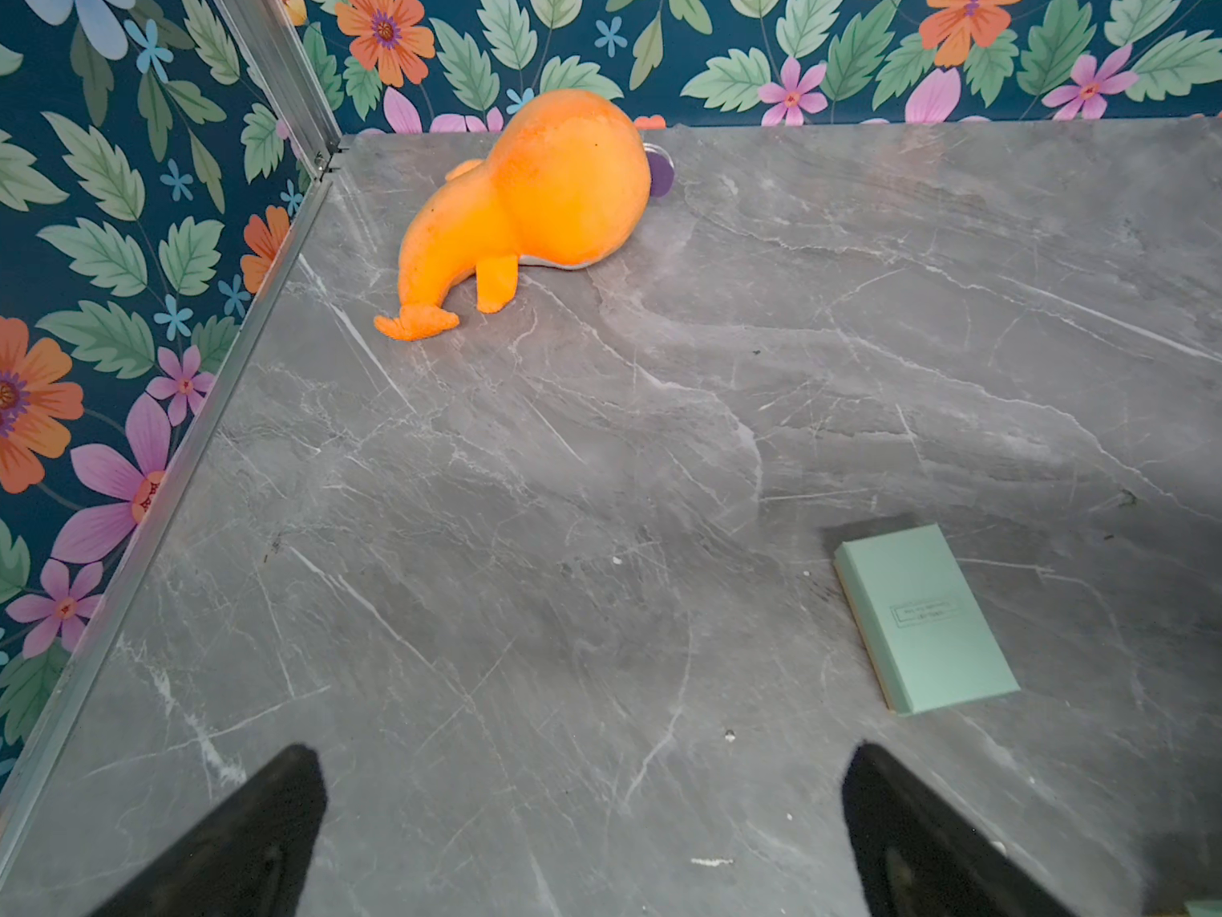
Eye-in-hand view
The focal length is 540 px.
the mint-green box @ [930, 641] real width (mm)	56
